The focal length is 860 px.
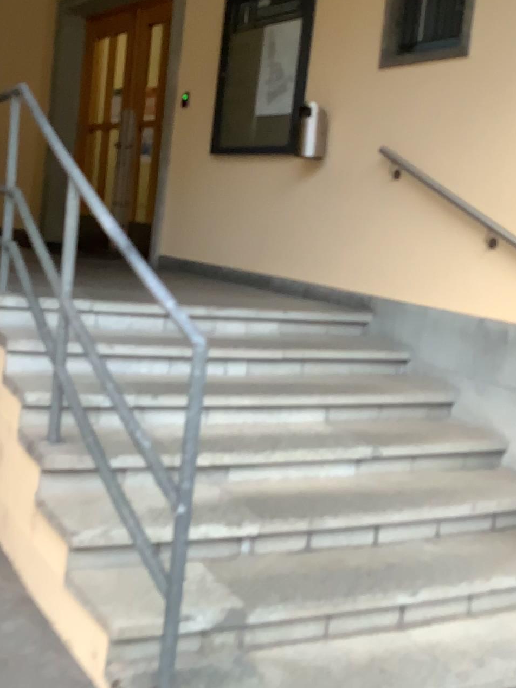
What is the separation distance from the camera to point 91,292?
15.7 feet

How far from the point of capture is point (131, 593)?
2.69m

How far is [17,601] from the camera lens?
298 cm

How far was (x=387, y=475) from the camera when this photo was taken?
11.8 ft

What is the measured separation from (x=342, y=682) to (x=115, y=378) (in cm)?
152

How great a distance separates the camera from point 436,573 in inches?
125

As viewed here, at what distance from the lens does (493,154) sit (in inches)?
160

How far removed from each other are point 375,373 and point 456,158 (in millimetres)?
1149

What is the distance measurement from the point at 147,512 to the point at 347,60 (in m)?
3.01

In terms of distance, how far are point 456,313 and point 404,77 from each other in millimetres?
1312

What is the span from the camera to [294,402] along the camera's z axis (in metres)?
3.83

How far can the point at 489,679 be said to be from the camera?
2786 mm

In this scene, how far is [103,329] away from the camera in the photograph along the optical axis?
13.0ft

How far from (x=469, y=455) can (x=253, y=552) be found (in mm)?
1342

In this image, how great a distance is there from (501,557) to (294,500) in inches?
32.3

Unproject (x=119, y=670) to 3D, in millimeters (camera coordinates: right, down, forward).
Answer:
(-392, 919, 2505)

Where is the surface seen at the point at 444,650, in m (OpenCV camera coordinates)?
(0.59, 0.97, 2.86)

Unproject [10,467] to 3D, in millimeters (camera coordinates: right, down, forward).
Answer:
(-915, 453, 3189)
